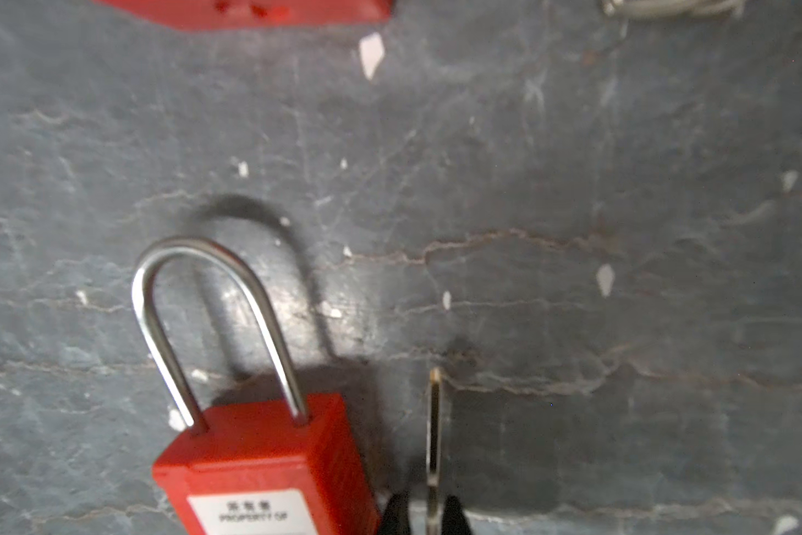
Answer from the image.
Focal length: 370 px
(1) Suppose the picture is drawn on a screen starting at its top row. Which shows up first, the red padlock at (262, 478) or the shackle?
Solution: the shackle
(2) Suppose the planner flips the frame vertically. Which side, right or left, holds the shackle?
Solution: left
